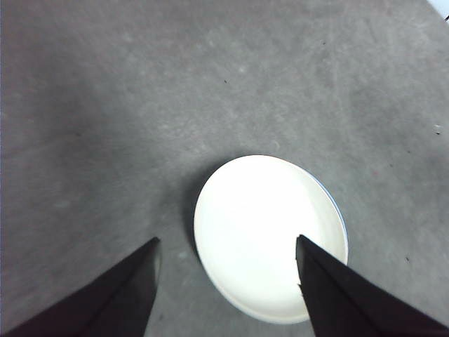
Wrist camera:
Question: Based on this wrist cam shot, is the white plate at (270, 235) left of where the TCP is now?
Answer: No.

Question: What depth does the camera see the white plate at (270, 235) at? No need to be exact. Write numbers in words.
Answer: Four hundred twelve millimetres.

